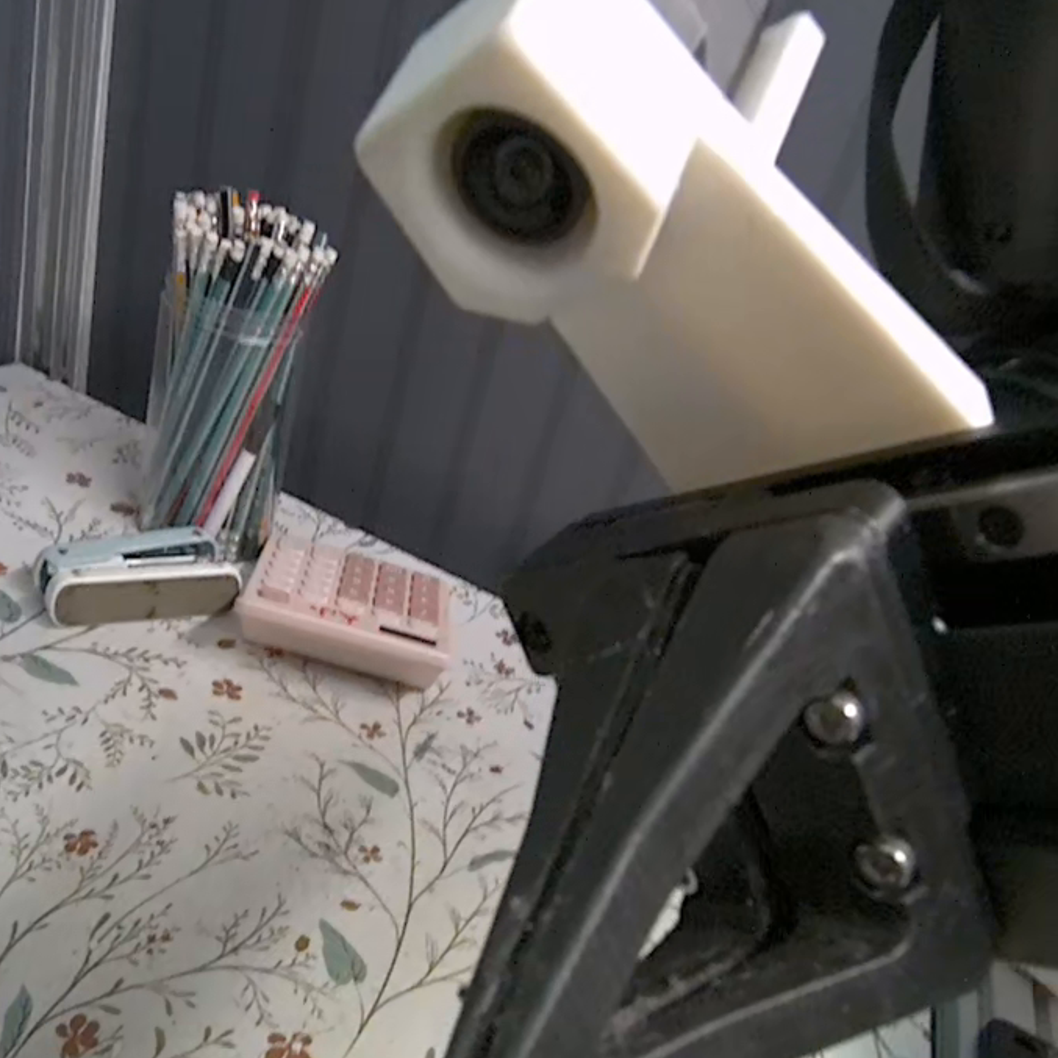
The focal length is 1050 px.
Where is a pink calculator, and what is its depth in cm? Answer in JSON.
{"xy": [336, 604], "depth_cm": 60.0}
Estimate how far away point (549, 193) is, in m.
0.127
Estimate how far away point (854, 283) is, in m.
0.134
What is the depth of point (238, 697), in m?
0.553
